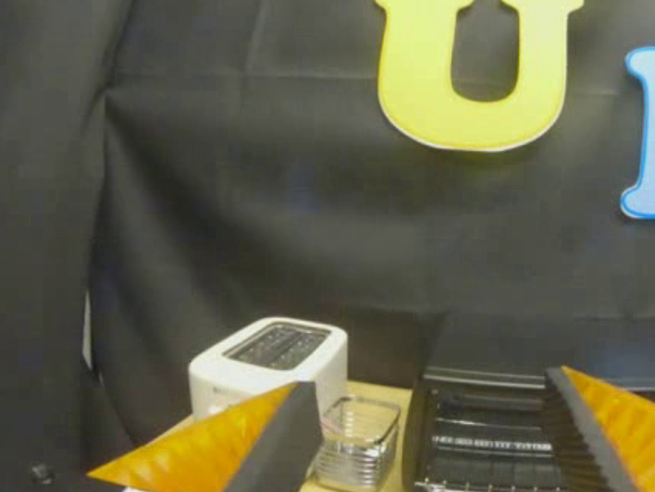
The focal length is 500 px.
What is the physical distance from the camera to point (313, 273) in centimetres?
84.7

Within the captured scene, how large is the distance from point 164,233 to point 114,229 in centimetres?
10.6

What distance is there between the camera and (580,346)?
52.3cm

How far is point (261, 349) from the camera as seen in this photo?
57.9 centimetres

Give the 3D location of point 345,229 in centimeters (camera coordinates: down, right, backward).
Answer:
(-3.1, 3.0, -81.1)

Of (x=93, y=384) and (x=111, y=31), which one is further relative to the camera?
(x=93, y=384)

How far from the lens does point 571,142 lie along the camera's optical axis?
0.681 m

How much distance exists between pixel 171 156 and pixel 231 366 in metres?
0.511

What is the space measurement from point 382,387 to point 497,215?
16.06 inches

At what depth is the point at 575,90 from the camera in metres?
0.668

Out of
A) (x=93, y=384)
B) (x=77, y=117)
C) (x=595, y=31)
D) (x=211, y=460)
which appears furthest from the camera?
(x=93, y=384)

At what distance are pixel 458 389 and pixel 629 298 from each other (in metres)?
0.436

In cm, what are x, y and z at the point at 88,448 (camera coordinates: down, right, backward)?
(51.8, -53.5, -90.7)

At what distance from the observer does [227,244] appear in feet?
2.897

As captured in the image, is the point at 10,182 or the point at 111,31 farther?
the point at 111,31

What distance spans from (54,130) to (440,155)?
648 millimetres

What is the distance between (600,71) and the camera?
2.135 ft

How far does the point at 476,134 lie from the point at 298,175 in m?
0.303

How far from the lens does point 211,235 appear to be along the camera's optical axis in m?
0.888

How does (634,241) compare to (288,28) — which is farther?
(288,28)

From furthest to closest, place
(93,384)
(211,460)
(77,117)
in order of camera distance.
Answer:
(93,384), (77,117), (211,460)

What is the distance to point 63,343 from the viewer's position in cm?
80.7

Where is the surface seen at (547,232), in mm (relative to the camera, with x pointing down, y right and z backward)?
(-17, 343, -719)
